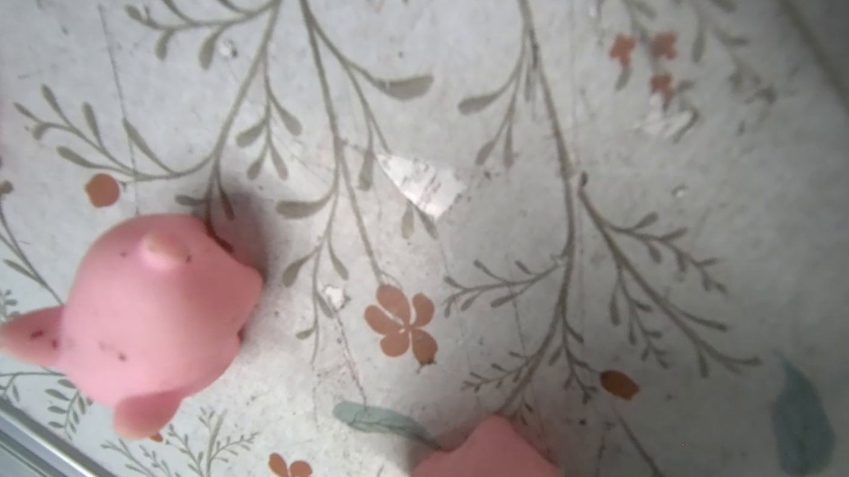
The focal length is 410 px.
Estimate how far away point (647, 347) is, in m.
0.082
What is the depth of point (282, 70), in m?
0.078
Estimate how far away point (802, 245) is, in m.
0.070
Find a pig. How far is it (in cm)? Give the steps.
Position in the image: (143, 335)
Opposite edges: (74, 383), (223, 250)
Apparent size = √((223 − 74)² + (383 − 250)²) = 200 px
True size ≈ 3.9 cm
Distance from the camera = focal length × true size / apparent size = 410 × 3.9 / 200 = 8.0 cm
